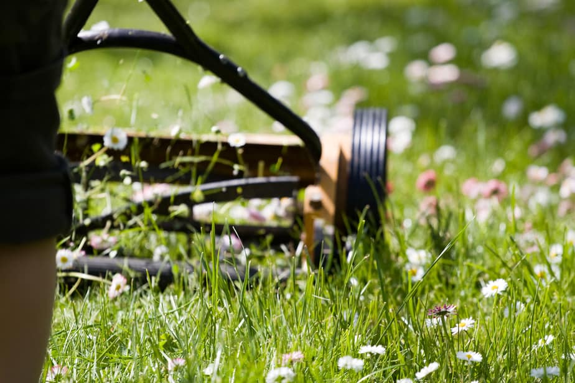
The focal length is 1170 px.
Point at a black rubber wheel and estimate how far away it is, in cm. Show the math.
Position in the image: (367, 162)
Endpoints: (356, 216), (372, 109)
Size in pixels = sqrt((372 - 356)^2 + (216 - 109)^2) = 108 px
Physical size: about 18.0 cm
Distance = focal length * physical size / size in pixels = 1170 * 18.0 / 108 = 195.0 cm
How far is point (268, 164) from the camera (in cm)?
197.6
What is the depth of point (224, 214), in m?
2.23
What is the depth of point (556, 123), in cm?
277.0
